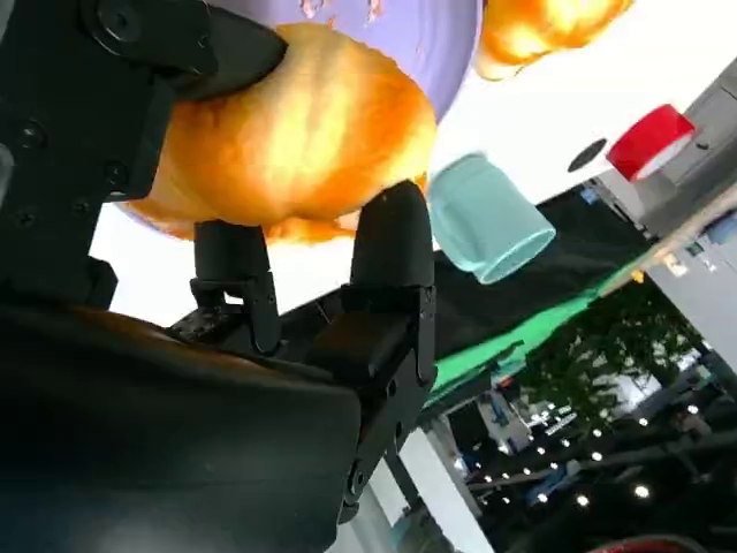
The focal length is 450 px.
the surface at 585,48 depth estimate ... 36.4 cm.
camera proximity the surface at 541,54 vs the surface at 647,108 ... The surface at 541,54.
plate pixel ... 425,35
